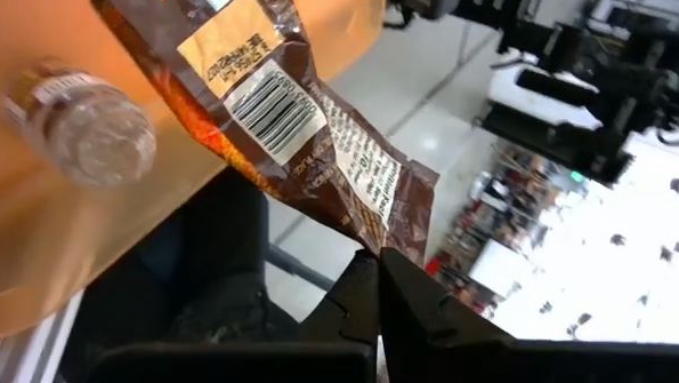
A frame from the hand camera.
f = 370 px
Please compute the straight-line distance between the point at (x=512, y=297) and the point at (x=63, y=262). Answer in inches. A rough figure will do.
136 in.

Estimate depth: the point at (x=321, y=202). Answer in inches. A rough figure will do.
4 in.

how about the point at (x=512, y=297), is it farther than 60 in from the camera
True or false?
True.

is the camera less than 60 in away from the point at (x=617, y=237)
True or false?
False.

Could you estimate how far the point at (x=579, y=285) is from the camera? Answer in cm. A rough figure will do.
291 cm.

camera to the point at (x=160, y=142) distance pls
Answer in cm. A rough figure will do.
22 cm.

